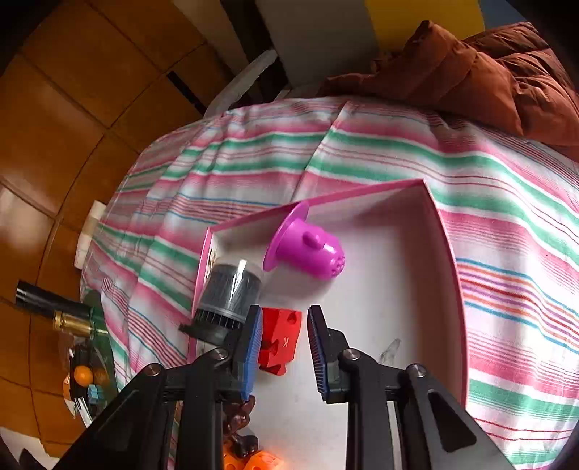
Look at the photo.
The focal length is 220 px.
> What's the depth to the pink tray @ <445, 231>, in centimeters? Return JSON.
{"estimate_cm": 10.5}
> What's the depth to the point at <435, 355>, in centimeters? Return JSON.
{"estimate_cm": 10.4}
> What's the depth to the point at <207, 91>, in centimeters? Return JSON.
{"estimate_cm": 87.2}
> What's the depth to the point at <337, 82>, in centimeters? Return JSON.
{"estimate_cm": 24.2}
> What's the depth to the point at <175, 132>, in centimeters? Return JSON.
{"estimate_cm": 49.1}
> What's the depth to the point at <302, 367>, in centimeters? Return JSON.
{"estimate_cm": 14.1}
